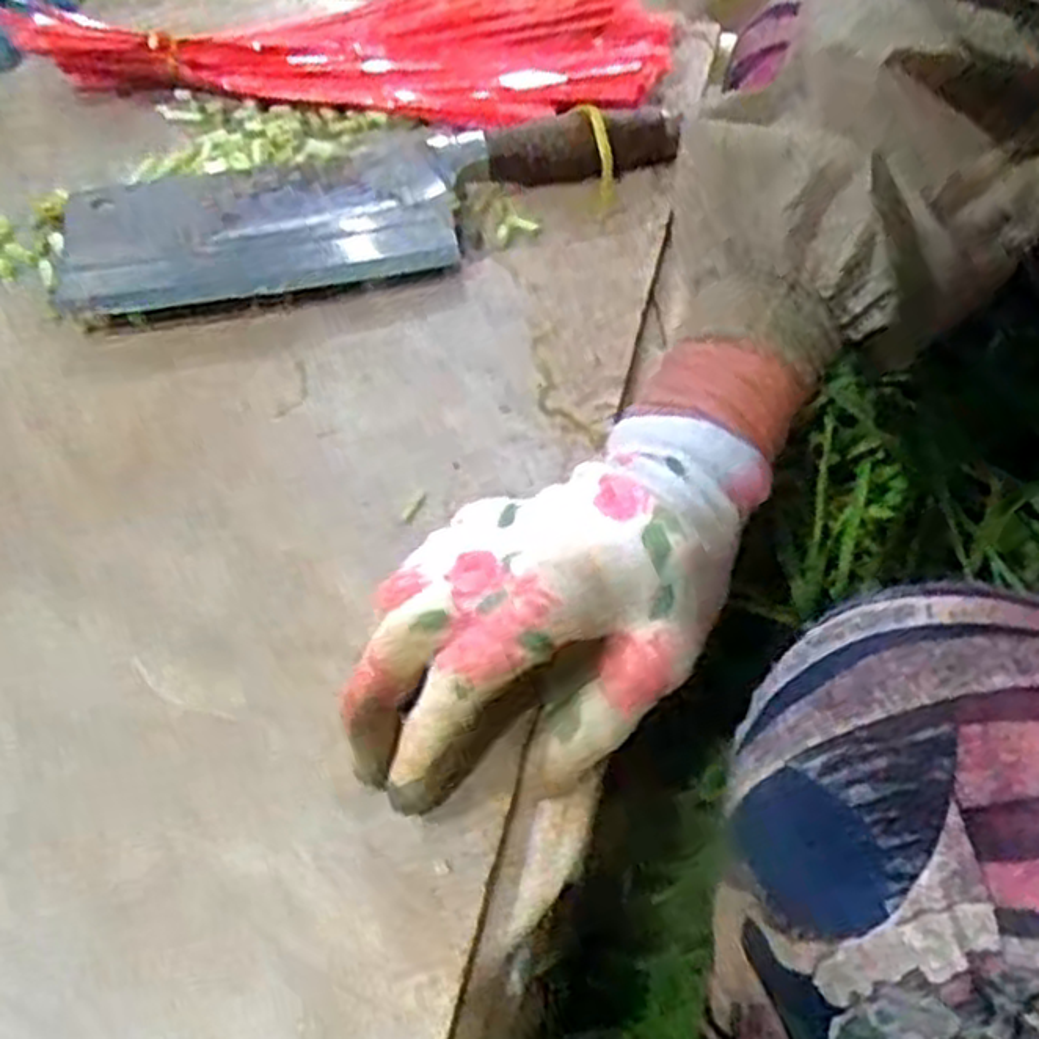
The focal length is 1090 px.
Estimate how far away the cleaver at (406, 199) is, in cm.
51.3
